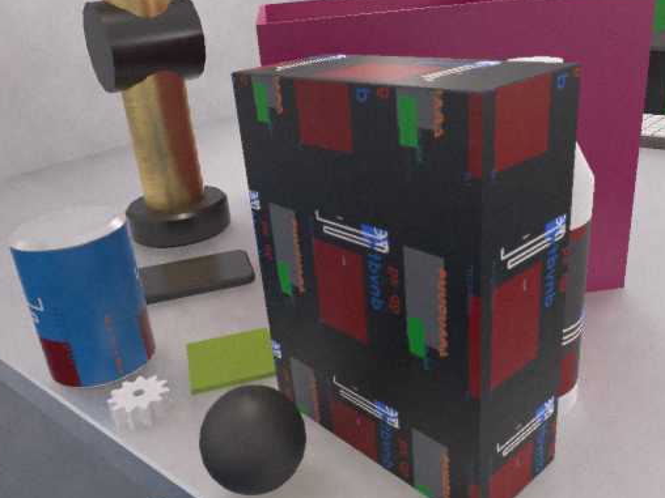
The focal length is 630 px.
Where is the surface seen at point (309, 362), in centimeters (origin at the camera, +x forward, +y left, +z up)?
(35.8, 1.3, -6.5)

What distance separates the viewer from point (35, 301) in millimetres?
404

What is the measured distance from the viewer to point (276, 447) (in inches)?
11.94

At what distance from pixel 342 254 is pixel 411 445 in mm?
101

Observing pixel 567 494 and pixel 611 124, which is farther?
pixel 611 124

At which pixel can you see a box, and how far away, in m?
[418, 258], 0.263 m

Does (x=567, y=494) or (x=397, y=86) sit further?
(x=567, y=494)

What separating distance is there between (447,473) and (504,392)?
0.05m

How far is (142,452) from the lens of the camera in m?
0.37

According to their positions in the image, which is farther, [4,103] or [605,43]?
[4,103]

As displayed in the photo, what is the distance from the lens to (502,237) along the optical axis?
243 millimetres

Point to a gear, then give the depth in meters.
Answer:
(140, 401), 0.390 meters

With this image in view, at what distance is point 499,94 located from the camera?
0.22m

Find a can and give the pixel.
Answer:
(84, 294)

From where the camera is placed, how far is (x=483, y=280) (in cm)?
24.2

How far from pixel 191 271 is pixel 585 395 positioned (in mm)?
352

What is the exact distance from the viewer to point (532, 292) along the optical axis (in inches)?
10.62

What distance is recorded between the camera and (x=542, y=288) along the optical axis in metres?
0.28

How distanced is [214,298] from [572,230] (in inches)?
12.62

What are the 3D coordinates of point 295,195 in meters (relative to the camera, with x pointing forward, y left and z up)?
(0.315, 0.019, 0.027)

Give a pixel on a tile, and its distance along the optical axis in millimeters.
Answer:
(231, 360), 441 millimeters
